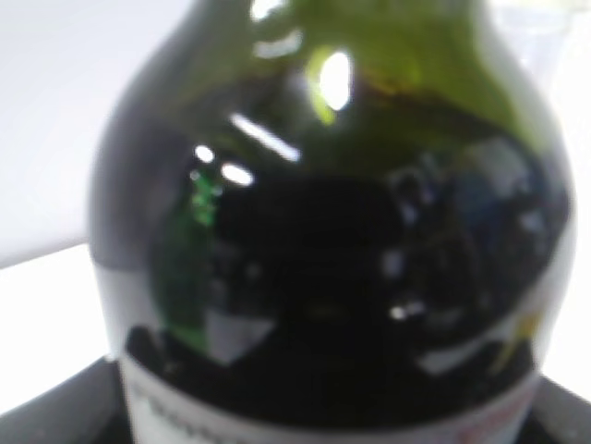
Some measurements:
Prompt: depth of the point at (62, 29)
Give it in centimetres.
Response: 24.6 cm

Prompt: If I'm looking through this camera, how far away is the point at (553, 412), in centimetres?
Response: 7.0 cm

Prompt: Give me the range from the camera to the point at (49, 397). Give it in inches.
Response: 2.8 in

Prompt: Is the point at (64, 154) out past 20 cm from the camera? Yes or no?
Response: yes

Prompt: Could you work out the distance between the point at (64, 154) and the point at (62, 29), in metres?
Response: 0.071 m

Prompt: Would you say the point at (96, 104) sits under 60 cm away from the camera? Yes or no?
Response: yes

